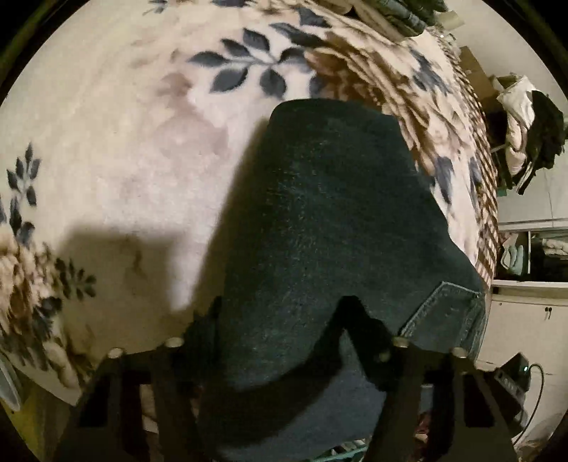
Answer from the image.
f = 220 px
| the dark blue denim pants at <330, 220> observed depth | 11.4 centimetres |
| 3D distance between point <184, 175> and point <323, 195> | 7.2 centimetres |
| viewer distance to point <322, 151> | 10.8 centimetres |
